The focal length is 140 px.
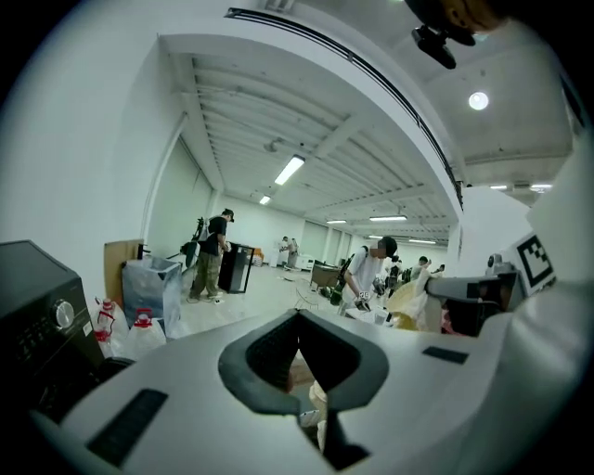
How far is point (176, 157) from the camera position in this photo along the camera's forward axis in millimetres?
1661

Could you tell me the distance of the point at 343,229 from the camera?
5.19 metres

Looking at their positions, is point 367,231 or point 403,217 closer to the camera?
point 403,217

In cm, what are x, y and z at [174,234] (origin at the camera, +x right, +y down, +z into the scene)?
(-248.0, -9.3, 237.7)

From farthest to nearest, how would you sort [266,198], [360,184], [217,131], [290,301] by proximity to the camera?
[266,198], [290,301], [360,184], [217,131]

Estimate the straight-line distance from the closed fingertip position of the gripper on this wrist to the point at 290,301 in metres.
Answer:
3.16

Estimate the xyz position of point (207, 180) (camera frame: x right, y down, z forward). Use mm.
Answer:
(-2612, -1749, 3615)

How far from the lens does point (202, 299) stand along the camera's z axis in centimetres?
205.7

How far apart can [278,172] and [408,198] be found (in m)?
2.87

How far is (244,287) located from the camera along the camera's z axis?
9.208ft

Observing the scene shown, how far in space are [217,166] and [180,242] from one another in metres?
2.17

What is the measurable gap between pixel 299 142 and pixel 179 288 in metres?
2.62

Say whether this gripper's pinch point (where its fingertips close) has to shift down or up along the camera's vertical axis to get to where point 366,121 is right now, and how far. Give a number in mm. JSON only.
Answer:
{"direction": "up", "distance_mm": 1228}

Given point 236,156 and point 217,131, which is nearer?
point 217,131

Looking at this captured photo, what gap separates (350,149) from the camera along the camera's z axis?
180.9 centimetres

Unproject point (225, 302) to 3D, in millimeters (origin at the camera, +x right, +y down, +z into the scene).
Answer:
(-1224, 1132, 2186)

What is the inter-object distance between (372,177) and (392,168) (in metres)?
0.47

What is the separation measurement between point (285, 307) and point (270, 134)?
10.091 ft

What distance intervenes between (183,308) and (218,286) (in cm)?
110.2

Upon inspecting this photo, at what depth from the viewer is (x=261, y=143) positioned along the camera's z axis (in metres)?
2.09

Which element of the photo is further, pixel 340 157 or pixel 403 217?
pixel 403 217

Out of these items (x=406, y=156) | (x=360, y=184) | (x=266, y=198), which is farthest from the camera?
(x=266, y=198)

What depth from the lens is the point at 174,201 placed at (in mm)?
2051

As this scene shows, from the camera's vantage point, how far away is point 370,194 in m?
3.05

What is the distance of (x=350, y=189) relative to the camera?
3136mm

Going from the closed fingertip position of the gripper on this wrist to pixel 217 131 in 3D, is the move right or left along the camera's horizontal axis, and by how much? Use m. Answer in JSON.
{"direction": "left", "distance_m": 1.306}

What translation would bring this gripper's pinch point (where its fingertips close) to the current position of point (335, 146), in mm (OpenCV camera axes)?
(513, -1242, 1452)
